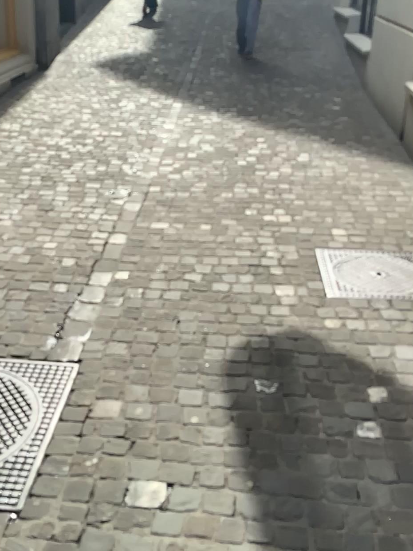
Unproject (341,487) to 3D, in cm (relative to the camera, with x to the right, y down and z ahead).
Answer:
(42, 66, 230)

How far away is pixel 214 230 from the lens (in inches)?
168

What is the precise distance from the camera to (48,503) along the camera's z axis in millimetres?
2200

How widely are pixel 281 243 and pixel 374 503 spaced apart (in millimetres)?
2055

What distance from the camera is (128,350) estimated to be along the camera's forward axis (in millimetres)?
3022

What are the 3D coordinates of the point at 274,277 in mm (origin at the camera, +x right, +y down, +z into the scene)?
(357, 8, 3693)

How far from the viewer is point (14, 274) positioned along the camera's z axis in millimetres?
3637

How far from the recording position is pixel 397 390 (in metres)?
2.78

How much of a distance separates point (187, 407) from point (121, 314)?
0.79 m

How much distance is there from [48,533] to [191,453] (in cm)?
55

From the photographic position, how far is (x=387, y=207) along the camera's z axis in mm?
4623

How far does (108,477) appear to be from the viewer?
7.57ft

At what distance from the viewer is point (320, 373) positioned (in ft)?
9.46

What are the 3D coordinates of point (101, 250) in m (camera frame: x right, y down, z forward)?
(-0.60, -0.14, 3.96)

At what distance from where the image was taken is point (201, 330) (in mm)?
3189
